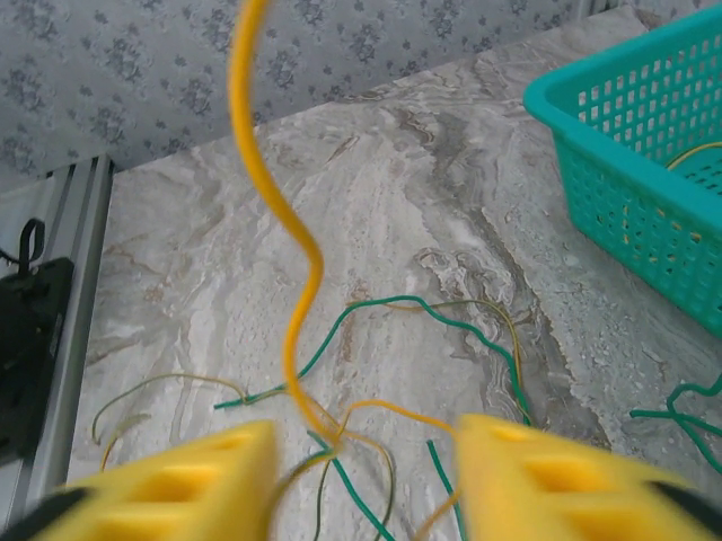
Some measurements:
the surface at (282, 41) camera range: 549 mm
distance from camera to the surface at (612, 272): 300 mm
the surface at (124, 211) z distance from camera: 467 mm
